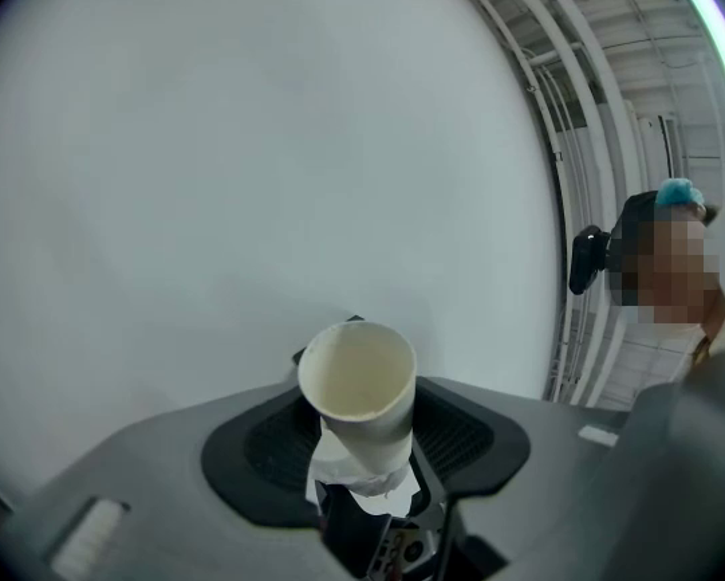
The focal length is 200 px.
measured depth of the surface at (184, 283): 17.5 centimetres.
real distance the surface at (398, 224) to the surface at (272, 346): 25.1 centimetres.
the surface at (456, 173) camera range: 37.2 centimetres.
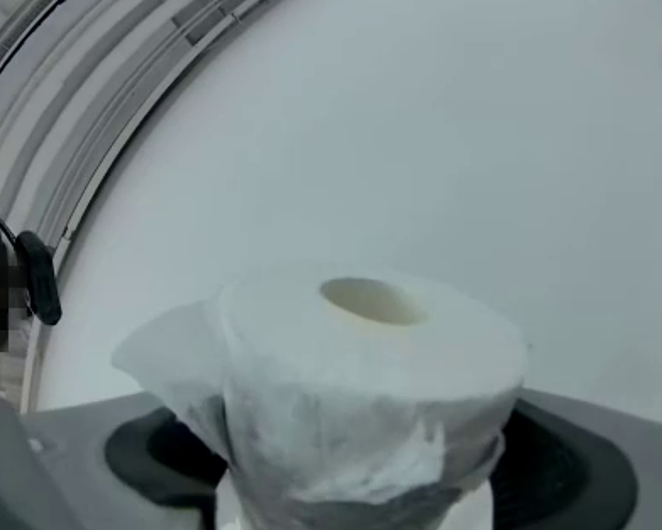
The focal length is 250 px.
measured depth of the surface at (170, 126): 95.4 centimetres.
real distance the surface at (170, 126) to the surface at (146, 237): 61.0 centimetres.
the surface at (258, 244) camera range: 45.4 centimetres.
